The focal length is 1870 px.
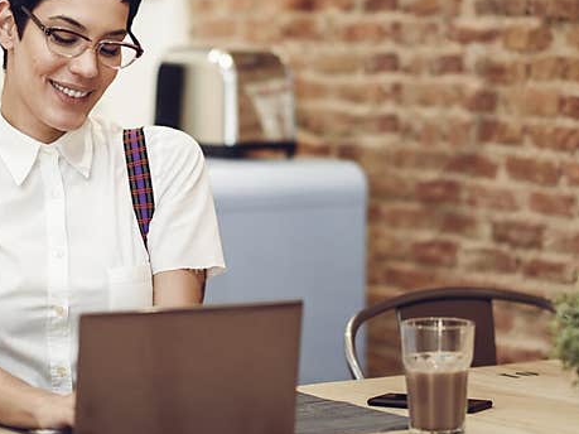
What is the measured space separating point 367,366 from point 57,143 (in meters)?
1.64

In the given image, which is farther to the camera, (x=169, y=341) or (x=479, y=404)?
(x=479, y=404)

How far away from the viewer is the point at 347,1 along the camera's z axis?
4194 mm

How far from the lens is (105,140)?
280 cm

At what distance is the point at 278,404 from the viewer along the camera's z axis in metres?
2.22

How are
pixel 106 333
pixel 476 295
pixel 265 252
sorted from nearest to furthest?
1. pixel 106 333
2. pixel 476 295
3. pixel 265 252

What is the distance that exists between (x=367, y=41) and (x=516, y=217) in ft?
1.92

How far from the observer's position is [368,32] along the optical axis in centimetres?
414

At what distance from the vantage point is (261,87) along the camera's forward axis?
4.12 metres

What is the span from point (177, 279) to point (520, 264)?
1.24 metres

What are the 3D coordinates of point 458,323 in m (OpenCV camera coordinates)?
(0.22, 0.14, 2.39)

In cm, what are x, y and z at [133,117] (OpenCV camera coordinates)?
(-40, -25, 471)

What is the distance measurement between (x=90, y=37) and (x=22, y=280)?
363 millimetres

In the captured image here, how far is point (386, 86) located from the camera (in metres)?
4.11

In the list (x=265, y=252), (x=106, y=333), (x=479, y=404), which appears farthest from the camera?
(x=265, y=252)

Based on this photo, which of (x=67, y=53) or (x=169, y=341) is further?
(x=67, y=53)

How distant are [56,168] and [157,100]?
57.4 inches

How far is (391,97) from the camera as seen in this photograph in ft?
13.5

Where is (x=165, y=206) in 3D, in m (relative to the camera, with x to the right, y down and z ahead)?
(-0.18, -0.02, 2.78)

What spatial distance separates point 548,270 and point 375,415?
1.31 m

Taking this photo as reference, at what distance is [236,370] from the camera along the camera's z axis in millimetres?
2160

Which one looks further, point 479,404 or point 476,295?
point 476,295

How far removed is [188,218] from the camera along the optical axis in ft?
9.13
